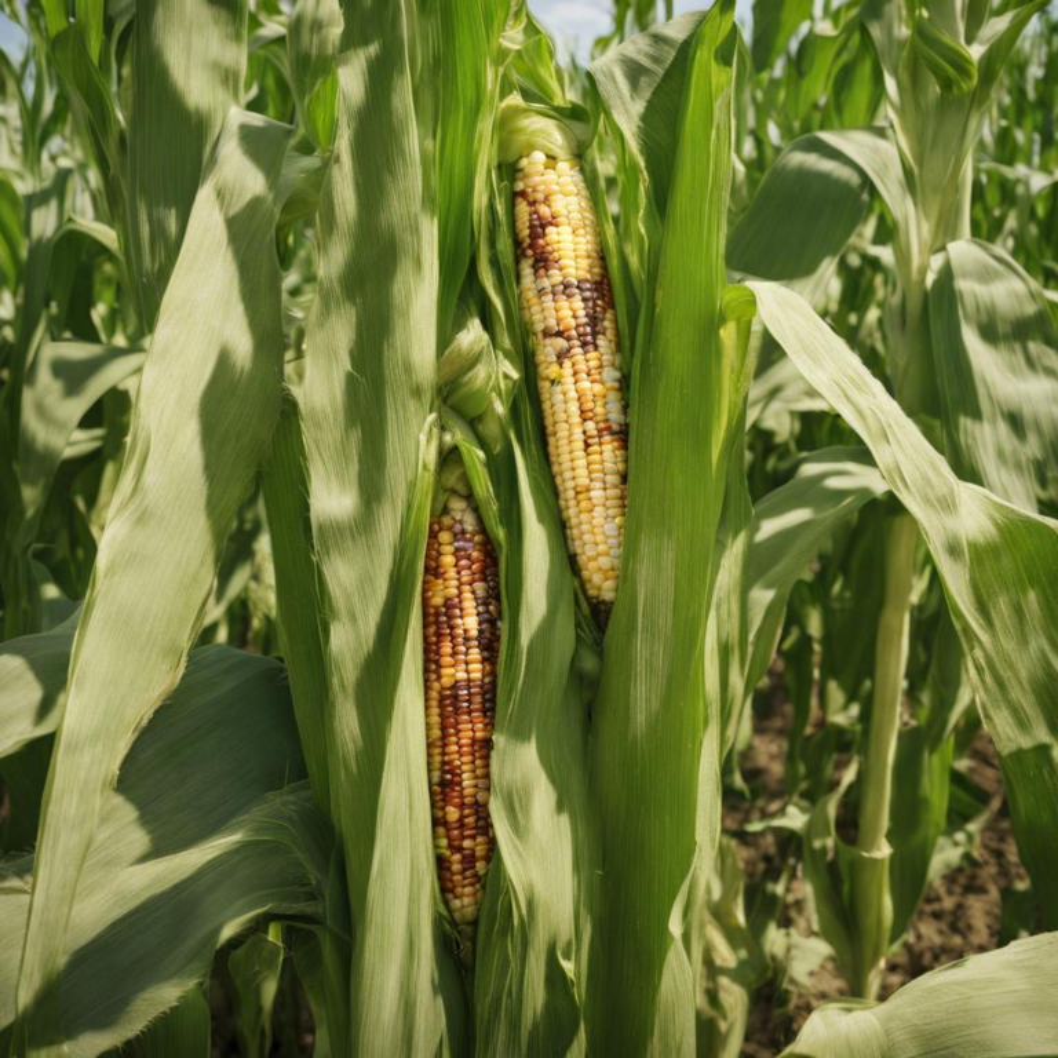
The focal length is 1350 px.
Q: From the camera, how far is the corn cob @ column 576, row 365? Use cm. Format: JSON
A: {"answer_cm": 56.2}
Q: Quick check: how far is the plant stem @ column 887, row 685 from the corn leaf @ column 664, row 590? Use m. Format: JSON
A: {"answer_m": 0.314}
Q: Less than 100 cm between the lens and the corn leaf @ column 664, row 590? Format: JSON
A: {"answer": true}
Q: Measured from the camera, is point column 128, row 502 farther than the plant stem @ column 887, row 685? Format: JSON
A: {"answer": false}
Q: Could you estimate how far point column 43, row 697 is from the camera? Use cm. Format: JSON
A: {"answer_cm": 57.3}
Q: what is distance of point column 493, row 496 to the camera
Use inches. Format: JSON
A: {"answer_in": 21.8}
